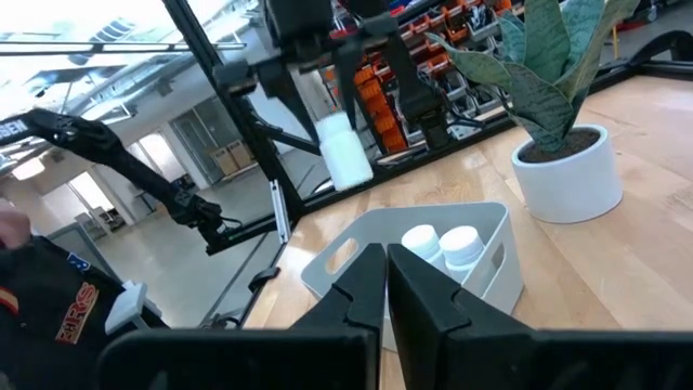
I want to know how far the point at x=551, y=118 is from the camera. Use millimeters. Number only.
359
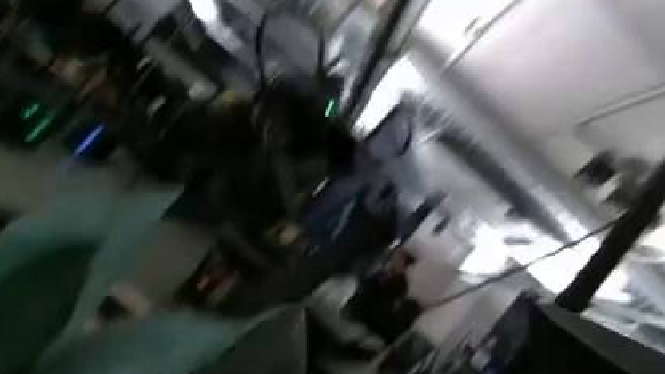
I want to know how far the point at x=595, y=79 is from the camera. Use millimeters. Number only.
3074
